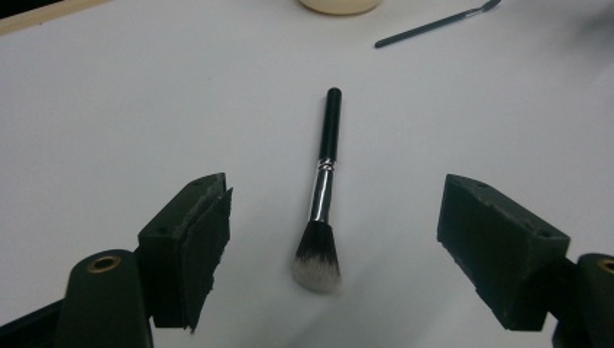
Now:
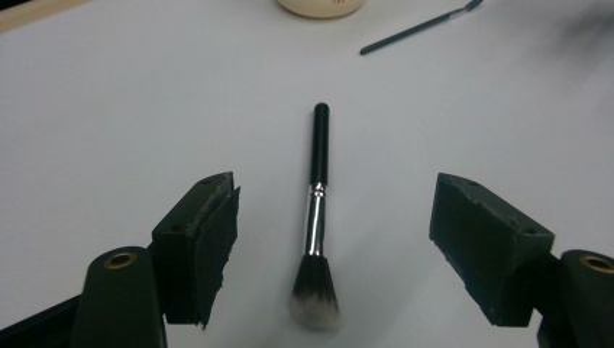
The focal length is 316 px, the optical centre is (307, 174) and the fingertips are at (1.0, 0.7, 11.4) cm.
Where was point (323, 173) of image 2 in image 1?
[332, 151]
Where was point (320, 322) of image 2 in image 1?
[321, 283]
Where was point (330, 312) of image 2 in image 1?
[332, 274]
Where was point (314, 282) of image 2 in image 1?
[318, 244]
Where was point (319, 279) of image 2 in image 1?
[322, 242]
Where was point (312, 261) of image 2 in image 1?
[316, 226]
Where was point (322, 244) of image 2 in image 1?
[327, 213]
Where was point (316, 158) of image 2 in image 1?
[326, 138]
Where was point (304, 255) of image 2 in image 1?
[309, 221]
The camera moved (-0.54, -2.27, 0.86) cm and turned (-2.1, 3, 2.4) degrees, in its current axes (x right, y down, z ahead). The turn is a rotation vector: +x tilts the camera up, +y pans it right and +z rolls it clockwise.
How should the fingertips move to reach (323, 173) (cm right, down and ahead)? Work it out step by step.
Same point in image 1: (332, 151)
Lens distortion: small
Corrected for the turn = (332, 151) rotated by (2.1, -3, -2.4) degrees = (314, 139)
Shift in y = 139 − 173 = -34 px
Pixels from centre = 139 − 174 = -35 px
Depth = (focal length × move down − pixels from centre × move ahead) / shift = (316 × (-2.27) − (-35) × 0.86) / (-34) = (-717.32 − (-30.1)) / (-34) = -687.22 / (-34) = 20.2 cm
Right of the camera = (x − centre x) × depth / focal length = (323 − 307) × 20.2 / 316 = 1.0 cm
Down from the camera = (y − centre y) × depth / focal length = (173 − 174) × 20.2 / 316 = -0.1 cm
Offset = (right, down, depth) − fingertips = (1.0, -0.1, 20.2) − (1.0, 0.7, 11.4) = (0.0, -0.8, 8.8) cm
Would the fingertips close on that exact spot? no
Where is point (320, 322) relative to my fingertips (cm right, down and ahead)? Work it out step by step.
Same point in image 1: (321, 283)
Lens distortion: small
Corrected for the turn = (321, 283) rotated by (2.1, -3, -2.4) degrees = (309, 270)
Shift in y = 270 − 322 = -52 px
Pixels from centre = 270 − 174 = 96 px
Depth = (focal length × move down − pixels from centre × move ahead) / shift = (316 × (-2.27) − 96 × 0.86) / (-52) = (-717.32 − 82.56) / (-52) = -799.88 / (-52) = 15.4 cm
Right of the camera = (x − centre x) × depth / focal length = (320 − 307) × 15.4 / 316 = 0.6 cm
Down from the camera = (y − centre y) × depth / focal length = (322 − 174) × 15.4 / 316 = 7.2 cm
Offset = (right, down, depth) − fingertips = (0.6, 7.2, 15.4) − (1.0, 0.7, 11.4) = (-0.4, 6.5, 4.0) cm
Would the fingertips close on that exact spot? no
